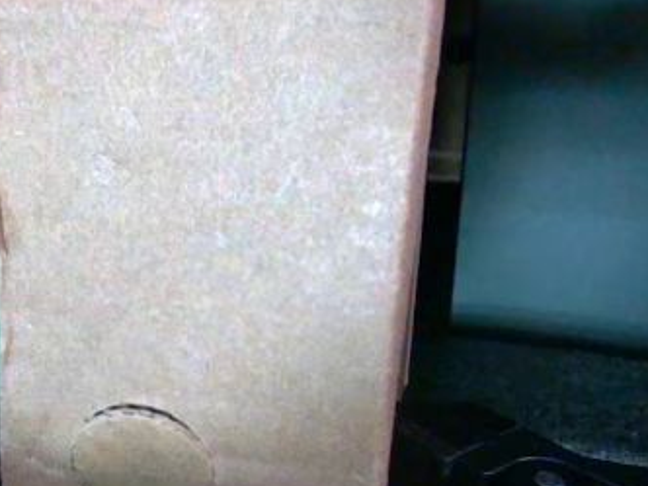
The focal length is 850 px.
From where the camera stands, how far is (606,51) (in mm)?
395

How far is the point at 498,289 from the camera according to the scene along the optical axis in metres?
0.428

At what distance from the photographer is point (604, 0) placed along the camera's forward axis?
0.391m

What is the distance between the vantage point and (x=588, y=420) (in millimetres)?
356

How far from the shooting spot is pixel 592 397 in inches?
14.81

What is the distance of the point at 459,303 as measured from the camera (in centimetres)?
43.5

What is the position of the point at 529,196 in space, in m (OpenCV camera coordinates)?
(0.090, -0.020, 0.416)

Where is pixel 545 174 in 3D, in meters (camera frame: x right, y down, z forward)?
(0.095, -0.029, 0.413)

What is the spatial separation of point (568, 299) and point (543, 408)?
0.236 ft

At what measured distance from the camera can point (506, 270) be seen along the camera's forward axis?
1.397 ft

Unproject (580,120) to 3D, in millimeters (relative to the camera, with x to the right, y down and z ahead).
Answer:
(106, -51, 404)

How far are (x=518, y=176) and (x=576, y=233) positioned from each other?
0.036 m

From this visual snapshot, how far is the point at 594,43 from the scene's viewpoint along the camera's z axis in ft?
1.298

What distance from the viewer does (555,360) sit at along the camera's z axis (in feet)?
1.341
